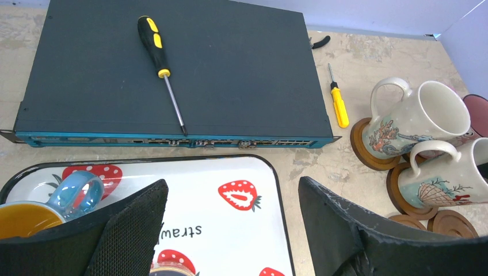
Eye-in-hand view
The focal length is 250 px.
**Question:** Plotting raw top-origin pixel (x, y) centers on a standard y-up chart, which point sits nearer the chart's top, the black-and-yellow screwdriver at pixel (148, 30) or the small yellow screwdriver at pixel (341, 113)?
**Answer:** The small yellow screwdriver.

**Question:** Put a dot at the midpoint of the small yellow screwdriver at pixel (341, 113) and the black-and-yellow screwdriver at pixel (148, 30): is the small yellow screwdriver at pixel (341, 113) to the dot's right or left?
**Answer:** Right.

